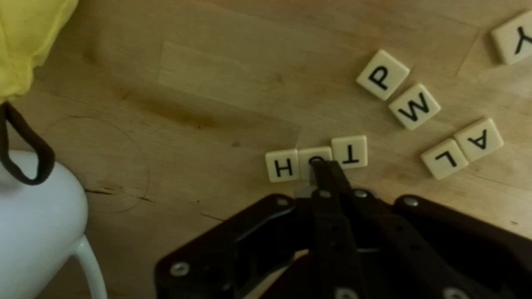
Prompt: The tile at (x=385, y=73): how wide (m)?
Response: Around 0.019 metres

